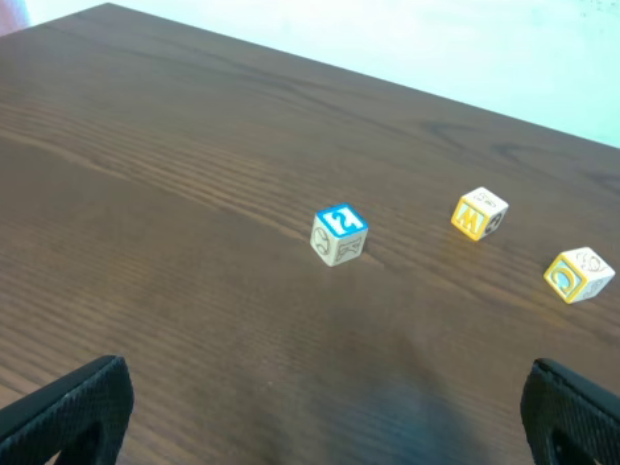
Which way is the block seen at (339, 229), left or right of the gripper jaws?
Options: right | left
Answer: right
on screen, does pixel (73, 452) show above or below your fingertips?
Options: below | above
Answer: below
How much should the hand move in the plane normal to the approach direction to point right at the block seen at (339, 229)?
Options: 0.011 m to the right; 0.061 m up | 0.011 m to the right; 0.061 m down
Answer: 0.011 m to the right; 0.061 m down
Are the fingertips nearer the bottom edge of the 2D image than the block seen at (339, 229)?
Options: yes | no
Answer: yes
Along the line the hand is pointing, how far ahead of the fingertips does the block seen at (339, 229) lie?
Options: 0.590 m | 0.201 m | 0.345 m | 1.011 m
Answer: 0.201 m
